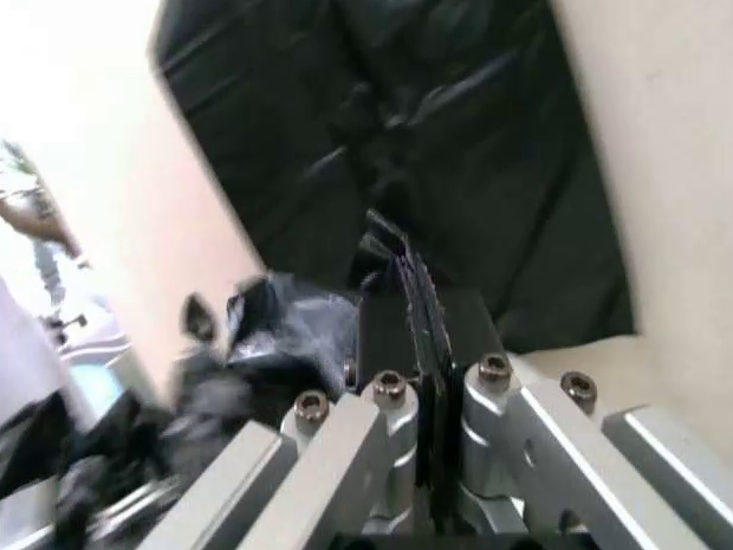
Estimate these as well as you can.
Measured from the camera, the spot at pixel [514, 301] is 14.3 inches away.
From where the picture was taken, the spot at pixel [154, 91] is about 19.0 inches away.
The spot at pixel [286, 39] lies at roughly 13.7 inches from the camera.
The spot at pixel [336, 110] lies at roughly 14.4 inches from the camera.
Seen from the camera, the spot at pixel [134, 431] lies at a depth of 32.1 inches.
